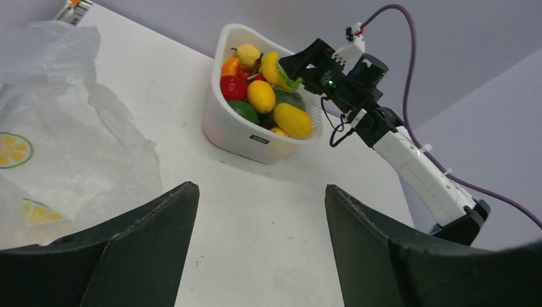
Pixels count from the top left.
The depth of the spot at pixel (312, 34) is 78.2cm.
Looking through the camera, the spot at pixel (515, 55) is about 83.7cm away.
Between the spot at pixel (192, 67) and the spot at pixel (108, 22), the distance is 22.4cm.
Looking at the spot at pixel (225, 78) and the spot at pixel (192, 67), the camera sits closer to the spot at pixel (225, 78).
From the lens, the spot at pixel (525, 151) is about 77.3cm away.
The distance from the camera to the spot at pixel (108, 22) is 68.4cm.
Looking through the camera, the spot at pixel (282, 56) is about 80.1cm away.
